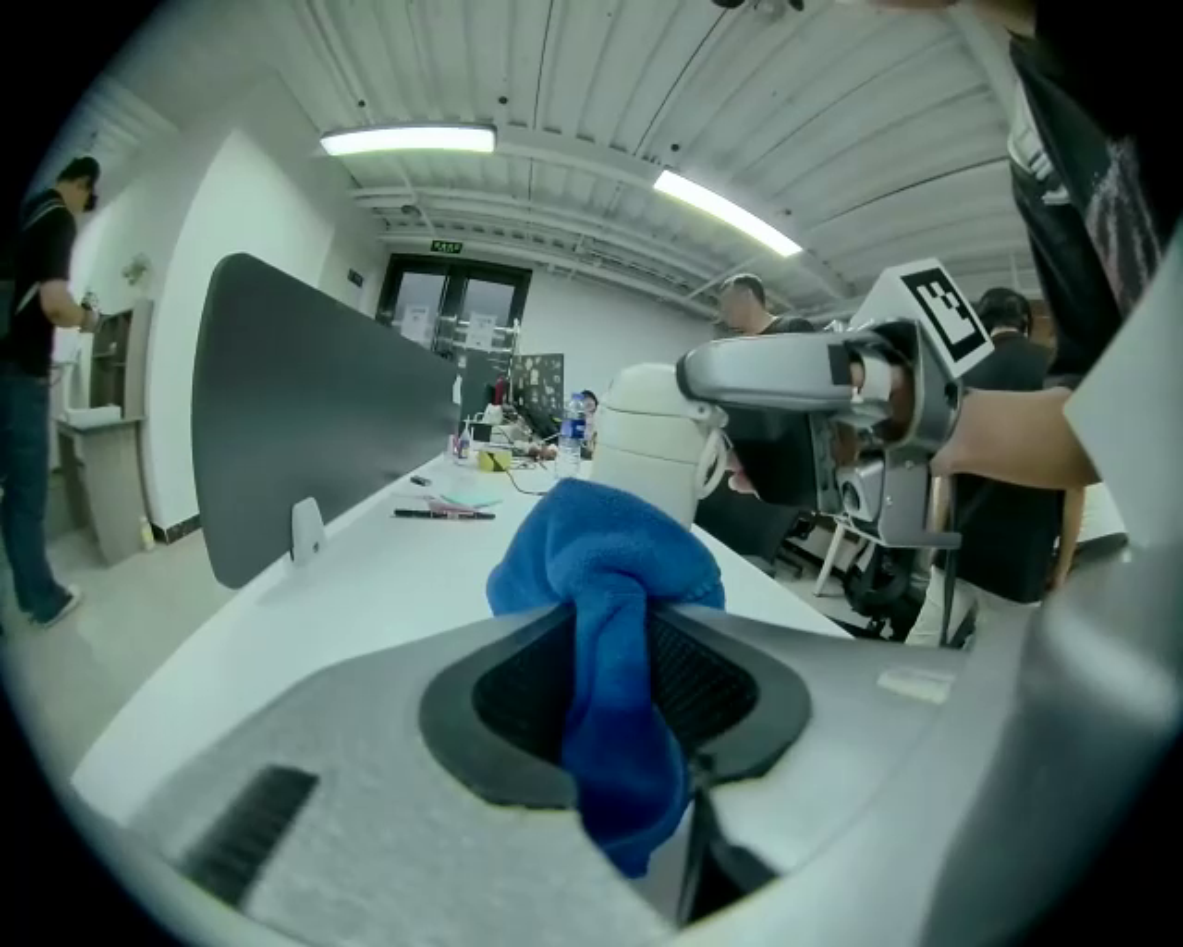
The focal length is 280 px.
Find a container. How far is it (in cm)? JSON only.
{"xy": [647, 435], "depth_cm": 12.9}
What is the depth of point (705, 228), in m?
2.086
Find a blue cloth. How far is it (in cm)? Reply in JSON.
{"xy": [610, 576], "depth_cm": 9.2}
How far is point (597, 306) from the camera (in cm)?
343.1
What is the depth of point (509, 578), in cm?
10.6
